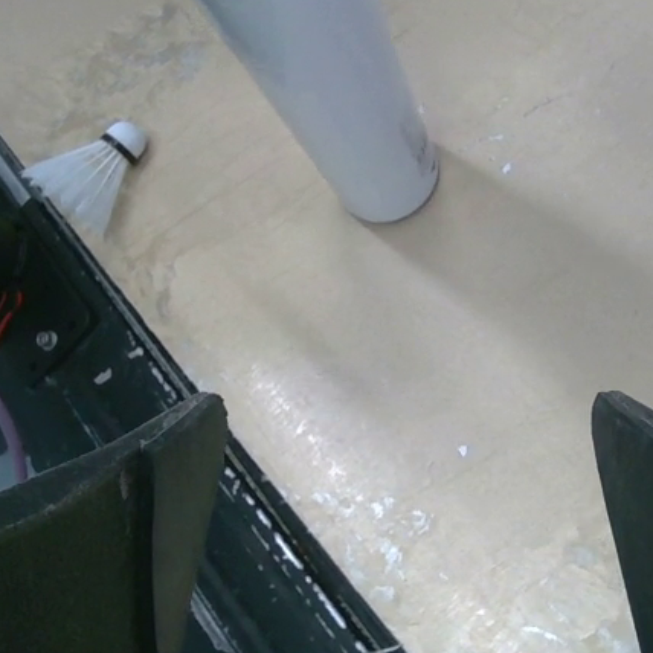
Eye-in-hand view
<question>Tell me whether the jaws would still fall short of the shuttlecock once pushed 20 cm along their axis.
a: Yes
b: No</question>
<answer>a</answer>
<question>Tell me whether the white-silver tube at pixel 296,12 is left or right of the end effector.
a: left
b: right</question>
<answer>a</answer>
<question>How far ahead of the fingertips, along the approach axis, is the white-silver tube at pixel 296,12?
a: 37.1 cm
b: 17.1 cm</question>
<answer>b</answer>
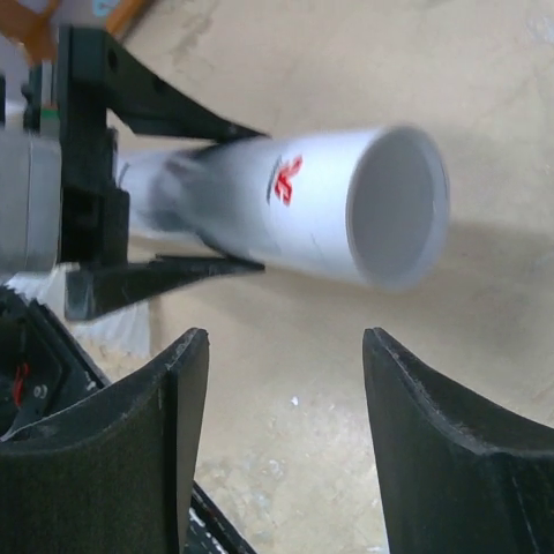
<question>Tell me whether the jaws would still fall short of the tube at pixel 316,204 once pushed 3 cm along their axis.
a: No
b: Yes</question>
<answer>b</answer>
<question>Tell me whether the tube at pixel 316,204 is left or right of the end effector.
a: left
b: right</question>
<answer>b</answer>
